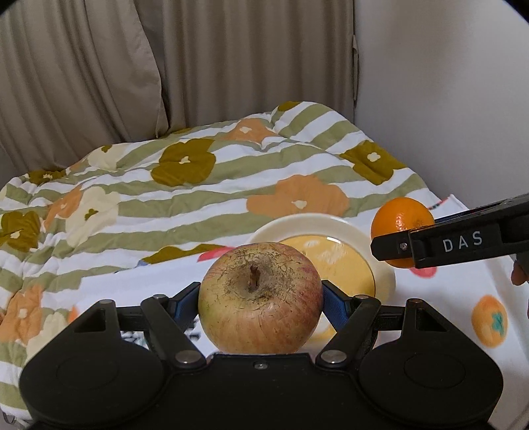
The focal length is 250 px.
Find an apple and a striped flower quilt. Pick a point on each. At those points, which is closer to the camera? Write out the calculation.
Apple: pixel (260, 297), depth ≈ 11.2 cm
Striped flower quilt: pixel (185, 172), depth ≈ 82.7 cm
Comparison: 11.2 < 82.7
Answer: apple
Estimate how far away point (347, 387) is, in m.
0.05
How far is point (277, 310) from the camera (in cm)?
10.7
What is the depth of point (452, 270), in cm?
29.4
